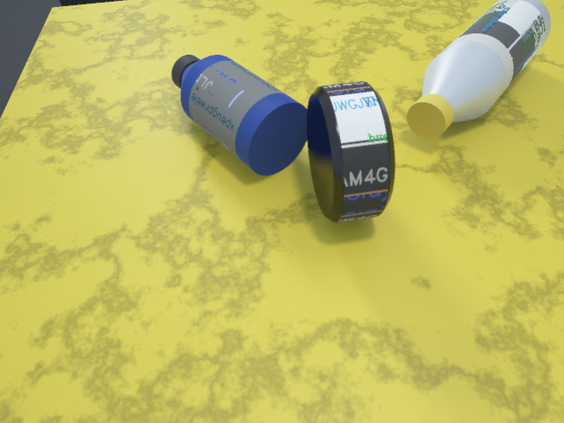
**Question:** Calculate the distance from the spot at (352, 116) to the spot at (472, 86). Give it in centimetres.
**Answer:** about 13.5 cm

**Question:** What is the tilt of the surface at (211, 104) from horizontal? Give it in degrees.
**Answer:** about 54°

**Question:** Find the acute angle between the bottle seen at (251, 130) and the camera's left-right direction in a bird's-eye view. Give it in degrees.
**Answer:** about 49°

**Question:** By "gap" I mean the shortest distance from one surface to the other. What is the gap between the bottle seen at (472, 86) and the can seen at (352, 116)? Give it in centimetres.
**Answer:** about 4.5 cm

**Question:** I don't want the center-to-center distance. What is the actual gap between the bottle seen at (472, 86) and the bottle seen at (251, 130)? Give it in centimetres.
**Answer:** about 7.3 cm

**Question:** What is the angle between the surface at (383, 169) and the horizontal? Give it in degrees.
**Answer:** about 63°

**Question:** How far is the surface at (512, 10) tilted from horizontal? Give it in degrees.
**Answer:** about 1°

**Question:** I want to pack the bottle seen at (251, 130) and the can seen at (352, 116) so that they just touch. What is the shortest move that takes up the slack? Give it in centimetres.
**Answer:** about 0.7 cm

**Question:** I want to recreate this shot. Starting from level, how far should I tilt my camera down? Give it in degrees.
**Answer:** about 49°

